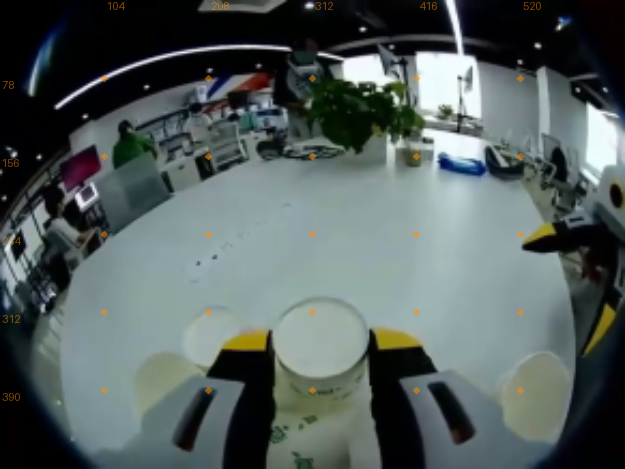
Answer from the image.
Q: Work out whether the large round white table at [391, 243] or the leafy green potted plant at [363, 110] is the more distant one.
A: The leafy green potted plant.
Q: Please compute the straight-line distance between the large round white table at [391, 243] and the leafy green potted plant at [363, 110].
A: 39.0 cm.
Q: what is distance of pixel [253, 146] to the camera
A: 273.1 cm.
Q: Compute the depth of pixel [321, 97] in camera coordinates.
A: 53.7 cm.
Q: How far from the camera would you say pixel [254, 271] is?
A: 29.2 cm.
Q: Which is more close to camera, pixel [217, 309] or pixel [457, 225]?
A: Pixel [217, 309].
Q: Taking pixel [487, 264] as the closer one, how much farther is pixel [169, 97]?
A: 282.6 cm.
